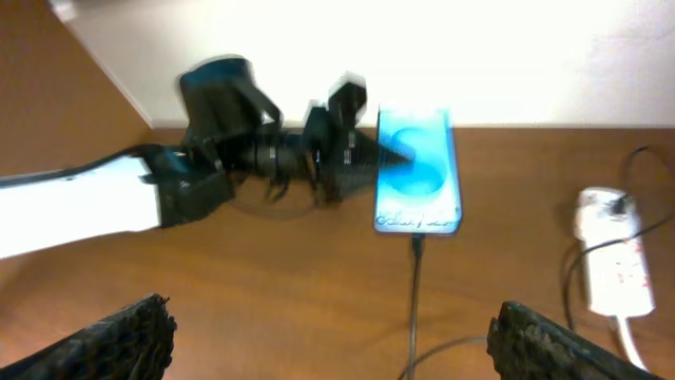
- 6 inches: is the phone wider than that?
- no
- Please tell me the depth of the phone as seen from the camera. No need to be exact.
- 13 inches
